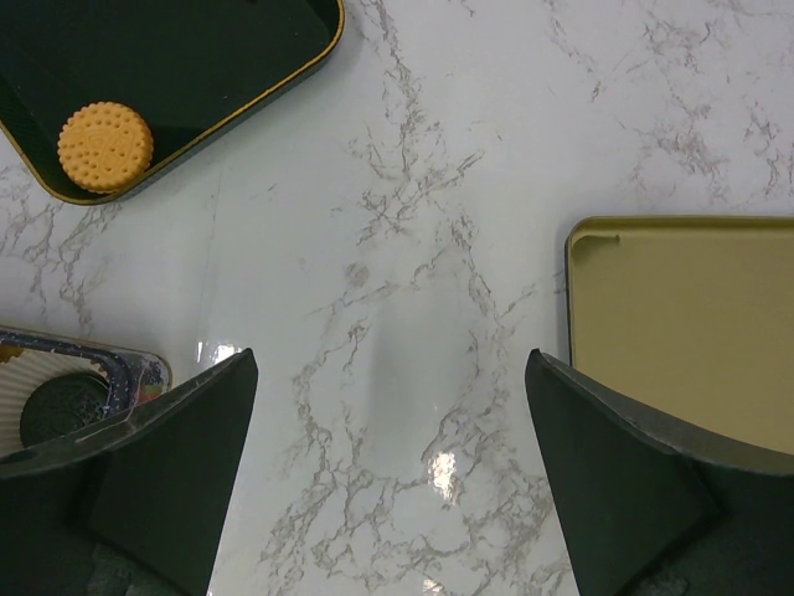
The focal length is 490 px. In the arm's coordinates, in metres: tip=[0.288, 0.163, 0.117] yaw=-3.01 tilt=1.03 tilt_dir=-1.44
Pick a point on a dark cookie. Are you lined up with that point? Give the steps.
Dark cookie: at (62, 397)
Going straight down, the gripper lands at: (390, 371)
Offset right in the picture ≈ -0.157 m
Offset up in the picture ≈ -0.013 m
Picture right, in the arm's axes = (cos(yaw), sin(yaw)) = (cos(-3.01), sin(-3.01)) = (-0.991, -0.131)
Picture up, in the arm's axes = (-sin(yaw), cos(yaw)) = (0.131, -0.991)
Move = offset right * picture right + offset up * picture up = -0.157 * (-0.991, -0.131) + (-0.013) * (0.131, -0.991) = (0.154, 0.033) m
New position = tip + move = (0.288, 0.163) + (0.154, 0.033) = (0.442, 0.196) m
Length of the move = sqrt(0.154^2 + 0.033^2) = 0.157 m
Lined up (within 0.02 m)? 0.157 >= 0.02, so no
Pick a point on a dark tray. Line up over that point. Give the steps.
Dark tray: at (187, 51)
Going straight down, the gripper lands at: (390, 371)
Offset right in the picture ≈ -0.114 m
Offset up in the picture ≈ 0.178 m
Picture right, in the arm's axes = (cos(yaw), sin(yaw)) = (cos(-3.01), sin(-3.01)) = (-0.991, -0.131)
Picture up, in the arm's axes = (-sin(yaw), cos(yaw)) = (0.131, -0.991)
Move = offset right * picture right + offset up * picture up = -0.114 * (-0.991, -0.131) + 0.178 * (0.131, -0.991) = (0.136, -0.161) m
New position = tip + move = (0.288, 0.163) + (0.136, -0.161) = (0.424, 0.002) m
Length of the move = sqrt(0.136^2 + (-0.161)^2) = 0.211 m
Lined up before moving (within 0.02 m)? 0.211 >= 0.02, so no
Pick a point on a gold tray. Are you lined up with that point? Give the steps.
Gold tray: at (682, 323)
Going straight down, the gripper lands at: (390, 371)
Offset right in the picture ≈ 0.158 m
Offset up in the picture ≈ 0.025 m
Picture right, in the arm's axes = (cos(yaw), sin(yaw)) = (cos(-3.01), sin(-3.01)) = (-0.991, -0.131)
Picture up, in the arm's axes = (-sin(yaw), cos(yaw)) = (0.131, -0.991)
Move = offset right * picture right + offset up * picture up = 0.158 * (-0.991, -0.131) + 0.025 * (0.131, -0.991) = (-0.153, -0.045) m
New position = tip + move = (0.288, 0.163) + (-0.153, -0.045) = (0.135, 0.118) m
Length of the move = sqrt((-0.153)^2 + (-0.045)^2) = 0.159 m
Lined up (within 0.02 m)? 0.159 >= 0.02, so no
